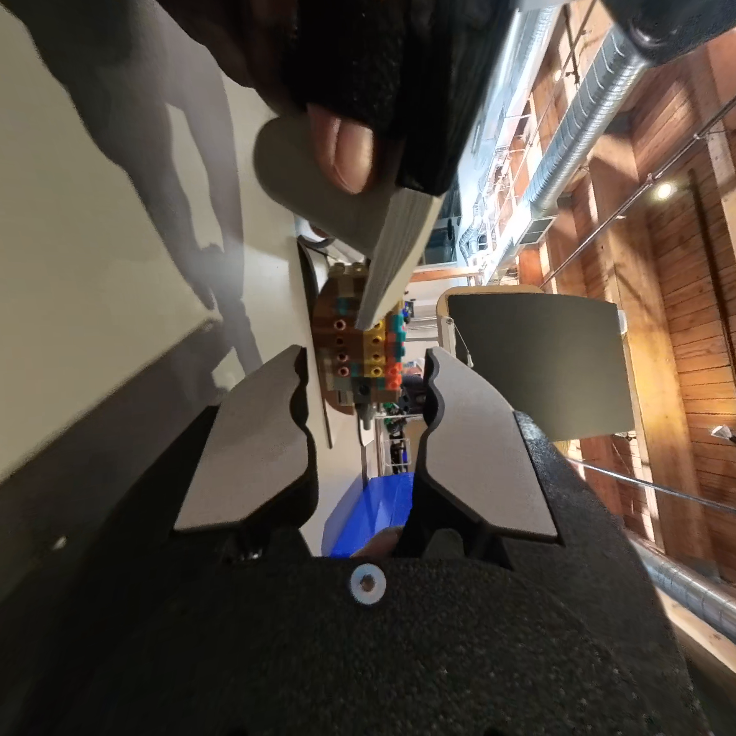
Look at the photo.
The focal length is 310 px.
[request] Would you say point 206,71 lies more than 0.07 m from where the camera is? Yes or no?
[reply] Yes.
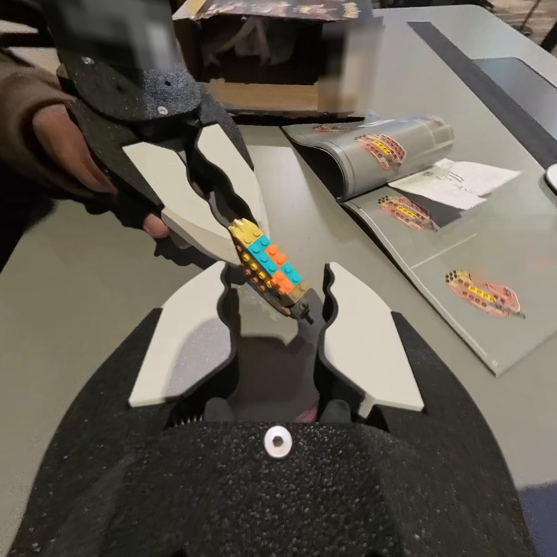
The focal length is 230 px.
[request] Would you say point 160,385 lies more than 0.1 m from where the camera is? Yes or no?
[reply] No.
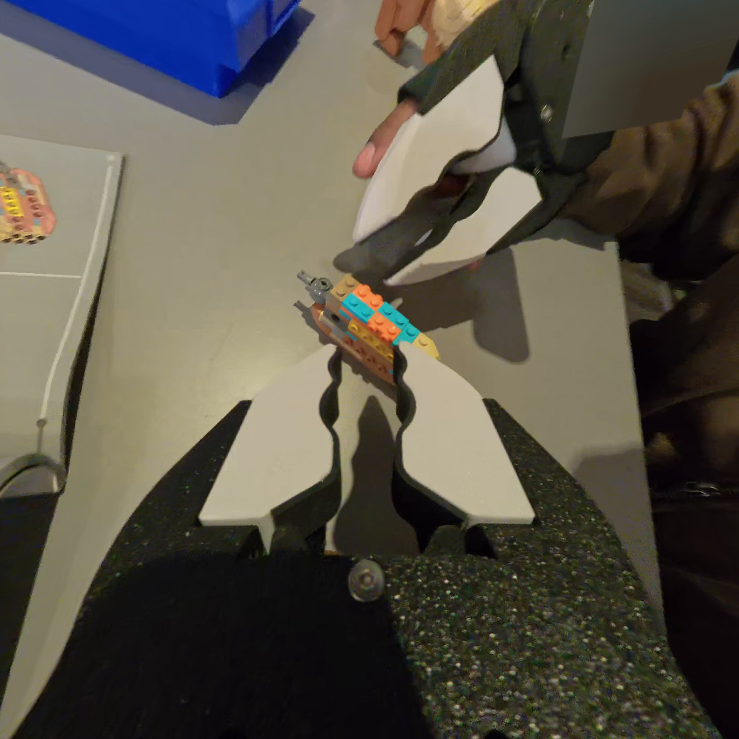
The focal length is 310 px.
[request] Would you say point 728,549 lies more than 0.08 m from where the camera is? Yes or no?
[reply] Yes.
